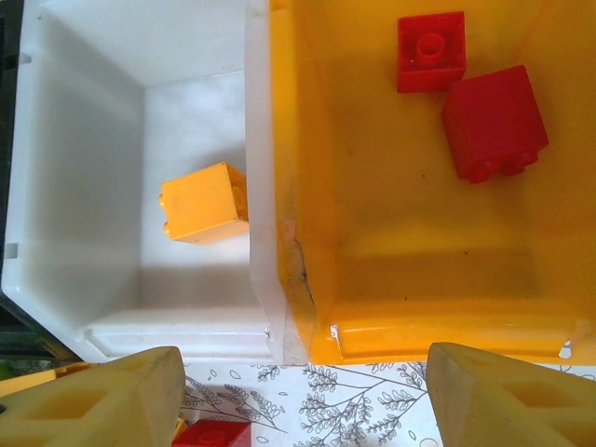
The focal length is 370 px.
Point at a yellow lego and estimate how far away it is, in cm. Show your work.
Location: (203, 202)
Opposite edges: (196, 170), (214, 240)
Apparent size = √((214 − 196)² + (240 − 170)²) = 72 px
Real size ≈ 3.9 cm
Depth = focal length × real size ÷ apparent size = 370 × 3.9 ÷ 72 = 20.0 cm
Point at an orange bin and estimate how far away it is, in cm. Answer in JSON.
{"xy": [447, 321], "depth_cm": 14.2}
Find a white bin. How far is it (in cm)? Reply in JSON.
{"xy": [112, 326], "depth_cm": 17.5}
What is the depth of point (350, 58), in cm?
20.7
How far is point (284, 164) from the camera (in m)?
0.129
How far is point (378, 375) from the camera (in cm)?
18.8
